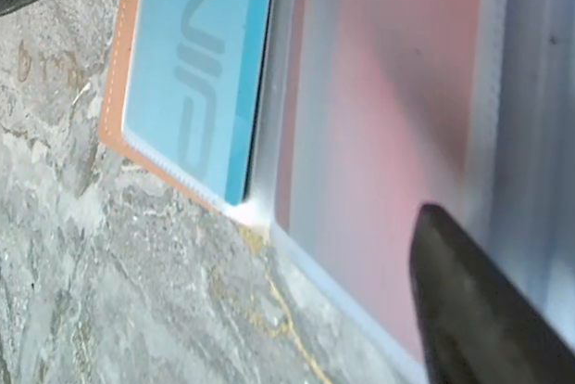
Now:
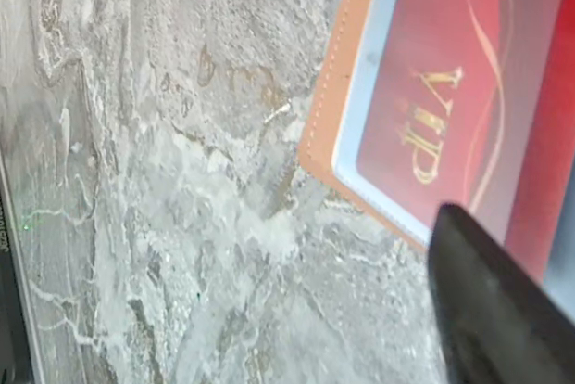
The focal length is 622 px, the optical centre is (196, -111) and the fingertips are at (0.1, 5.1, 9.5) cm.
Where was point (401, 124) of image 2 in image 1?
[169, 83]
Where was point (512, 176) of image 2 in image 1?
[241, 109]
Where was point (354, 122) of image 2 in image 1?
[135, 91]
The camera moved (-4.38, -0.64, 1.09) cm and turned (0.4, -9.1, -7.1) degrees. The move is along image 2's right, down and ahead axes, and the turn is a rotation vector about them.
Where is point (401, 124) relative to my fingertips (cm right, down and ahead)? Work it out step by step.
In image 1: (169, 83)
Lens distortion: small
Without the rotation = (169, 83) rotated by (-0.4, 9.1, 7.1) degrees = (244, 90)
Parallax in x = 244 − 401 = -157 px
Pixels from centre = 244 − 196 = 48 px
Depth = (focal length × move right − pixels from centre × move ahead) ÷ parallax = (622 × (-4.38) − 48 × 1.09) ÷ (-157) = (-2724.36 − 52.32) ÷ (-157) = -2776.68 ÷ (-157) = 17.7 cm
Right of the camera ≈ 5.8 cm
Down from the camera ≈ 6.2 cm
From the fingertips = (right, down, depth) − fingertips = (5.8, 6.2, 17.7) − (0.1, 5.1, 9.5) = (5.7, 1.1, 8.2) cm
Between the fingers? no
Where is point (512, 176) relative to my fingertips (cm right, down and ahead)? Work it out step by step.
In image 1: (241, 109)
Lens distortion: small
Without the rotation = (241, 109) rotated by (-0.4, 9.1, 7.1) degrees = (313, 129)
Parallax in x = 313 − 512 = -199 px
Pixels from centre = 313 − 196 = 117 px
Depth = (focal length × move right − pixels from centre × move ahead) ÷ parallax = (622 × (-4.38) − 117 × 1.09) ÷ (-199) = (-2724.36 − 127.53) ÷ (-199) = -2851.89 ÷ (-199) = 14.3 cm
Right of the camera ≈ 7.3 cm
Down from the camera ≈ 6.2 cm
From the fingertips = (right, down, depth) − fingertips = (7.3, 6.2, 14.3) − (0.1, 5.1, 9.5) = (7.2, 1.1, 4.8) cm
Between the fingers? no
